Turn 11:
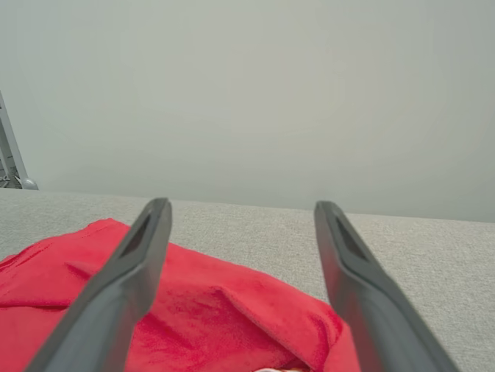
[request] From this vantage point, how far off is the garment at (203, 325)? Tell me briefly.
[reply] I'd say 21.6 centimeters.
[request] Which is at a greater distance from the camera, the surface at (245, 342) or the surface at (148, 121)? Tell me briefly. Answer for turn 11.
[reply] the surface at (148, 121)
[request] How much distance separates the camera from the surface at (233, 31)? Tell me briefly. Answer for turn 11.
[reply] 59.0 centimeters or so.
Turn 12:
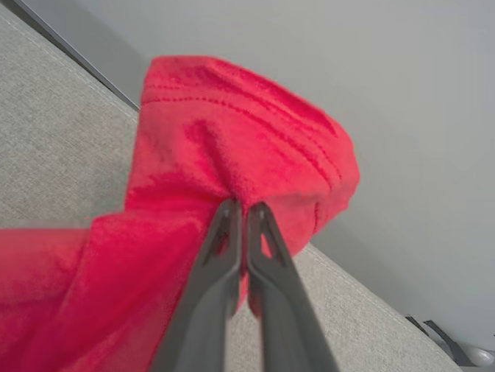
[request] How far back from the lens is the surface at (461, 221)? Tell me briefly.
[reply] It's 36.8 centimeters away.
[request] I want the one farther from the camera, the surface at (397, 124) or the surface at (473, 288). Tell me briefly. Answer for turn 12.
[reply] The more distant is the surface at (473, 288).
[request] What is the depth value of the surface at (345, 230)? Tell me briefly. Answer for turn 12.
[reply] The surface at (345, 230) sits about 48.5 centimeters away.
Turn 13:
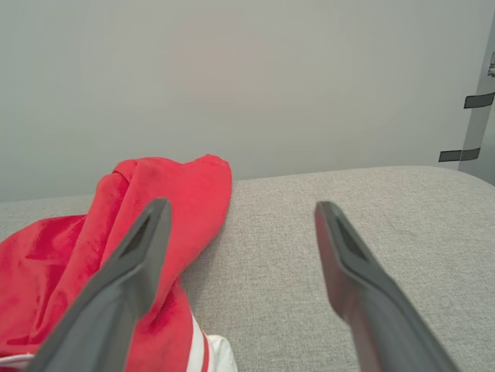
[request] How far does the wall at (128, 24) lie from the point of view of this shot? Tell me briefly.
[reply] I'd estimate 51.8 centimeters.
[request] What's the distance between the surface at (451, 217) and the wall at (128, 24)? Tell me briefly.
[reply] About 48.7 centimeters, straight-line.
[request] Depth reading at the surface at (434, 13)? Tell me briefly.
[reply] I'd say 51.4 centimeters.
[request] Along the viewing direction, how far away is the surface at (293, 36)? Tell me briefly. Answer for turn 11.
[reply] Depth: 57.0 centimeters.
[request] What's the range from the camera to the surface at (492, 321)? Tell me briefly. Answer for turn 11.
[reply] Its depth is about 29.6 centimeters.
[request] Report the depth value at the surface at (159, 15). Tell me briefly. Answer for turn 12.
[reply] Roughly 36.9 centimeters from the viewpoint.
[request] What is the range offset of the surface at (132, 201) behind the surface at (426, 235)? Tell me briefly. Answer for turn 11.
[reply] I'd say 8.0 centimeters.
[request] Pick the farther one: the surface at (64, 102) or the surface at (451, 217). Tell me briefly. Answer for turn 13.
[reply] It's the surface at (64, 102).
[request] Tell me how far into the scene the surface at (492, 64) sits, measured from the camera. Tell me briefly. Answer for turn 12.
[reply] I'd estimate 24.9 centimeters.
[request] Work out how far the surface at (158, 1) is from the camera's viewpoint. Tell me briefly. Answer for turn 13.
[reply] About 50.3 centimeters from the camera.
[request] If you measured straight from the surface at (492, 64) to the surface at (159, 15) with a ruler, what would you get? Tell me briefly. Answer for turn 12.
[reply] About 30.2 centimeters apart.
